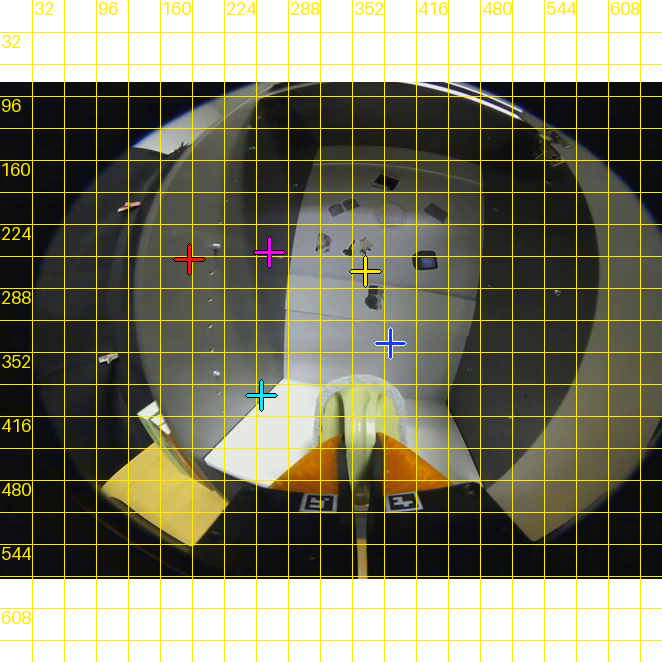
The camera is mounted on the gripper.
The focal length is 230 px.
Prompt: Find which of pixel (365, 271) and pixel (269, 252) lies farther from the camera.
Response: Pixel (365, 271).

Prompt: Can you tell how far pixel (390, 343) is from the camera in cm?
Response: 39 cm.

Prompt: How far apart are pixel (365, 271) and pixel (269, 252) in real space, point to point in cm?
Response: 16 cm.

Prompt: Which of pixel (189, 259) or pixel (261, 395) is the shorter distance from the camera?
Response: Pixel (189, 259).

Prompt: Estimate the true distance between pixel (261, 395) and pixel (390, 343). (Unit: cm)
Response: 25 cm.

